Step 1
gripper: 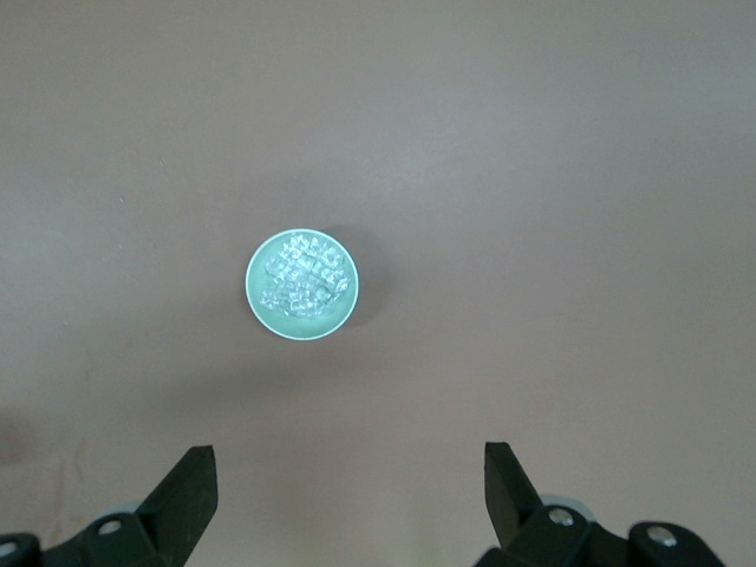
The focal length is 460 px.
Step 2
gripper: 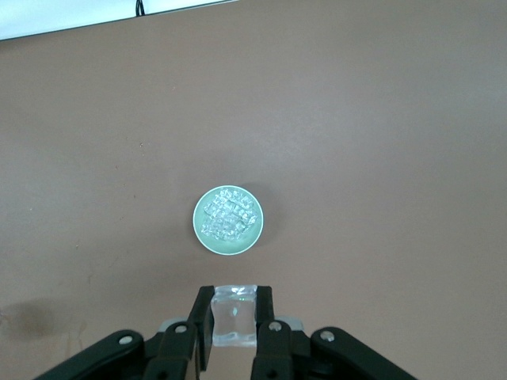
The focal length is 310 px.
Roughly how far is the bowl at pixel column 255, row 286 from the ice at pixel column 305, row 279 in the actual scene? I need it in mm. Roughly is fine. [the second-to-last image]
60 mm
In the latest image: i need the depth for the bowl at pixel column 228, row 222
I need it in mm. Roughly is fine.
610 mm
